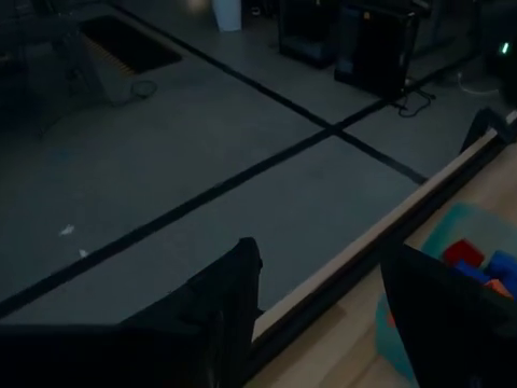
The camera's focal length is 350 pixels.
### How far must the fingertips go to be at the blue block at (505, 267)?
My estimate: 0.327 m.

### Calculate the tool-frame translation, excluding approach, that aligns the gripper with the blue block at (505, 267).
It's 0.207 m right and 0.135 m down in the gripper's frame.

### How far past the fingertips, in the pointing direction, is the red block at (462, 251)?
Approximately 0.244 m.

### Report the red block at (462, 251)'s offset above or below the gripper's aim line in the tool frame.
In the tool frame, the vertical correction needed to align with the red block at (462, 251) is 0.132 m down.

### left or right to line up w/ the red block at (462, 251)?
Looks like right.

